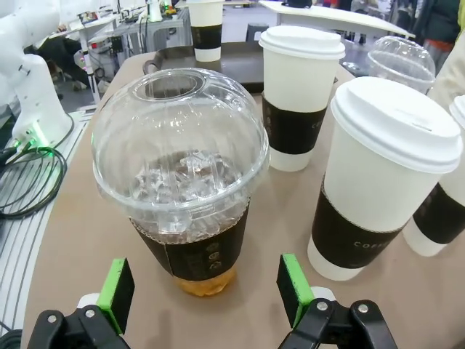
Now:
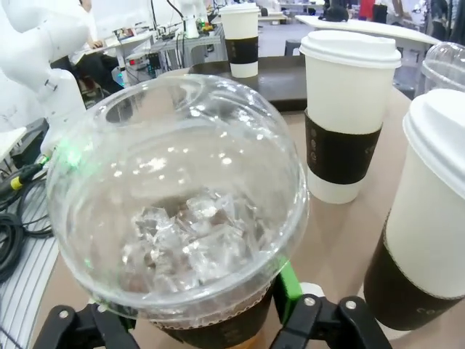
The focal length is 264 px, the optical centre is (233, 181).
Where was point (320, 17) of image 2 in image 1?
[283, 3]
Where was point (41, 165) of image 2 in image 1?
[15, 148]
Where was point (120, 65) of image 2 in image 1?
[83, 49]
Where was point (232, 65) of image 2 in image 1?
[196, 50]
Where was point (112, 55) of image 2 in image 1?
[74, 39]
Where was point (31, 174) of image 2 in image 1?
[5, 157]
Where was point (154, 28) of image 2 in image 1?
[118, 12]
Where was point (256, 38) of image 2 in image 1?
[220, 25]
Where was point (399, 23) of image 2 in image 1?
[364, 10]
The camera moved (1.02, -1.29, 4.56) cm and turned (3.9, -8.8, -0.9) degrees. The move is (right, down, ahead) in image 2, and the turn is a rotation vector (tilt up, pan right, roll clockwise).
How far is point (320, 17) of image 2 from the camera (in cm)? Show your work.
Match in image 1: (283, 3)
Lens distortion: too large to triangulate
Estimated depth ≈ 159.8 cm
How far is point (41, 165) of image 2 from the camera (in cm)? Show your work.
Match in image 1: (15, 148)
Lens distortion: too large to triangulate
Estimated depth ≈ 50.2 cm
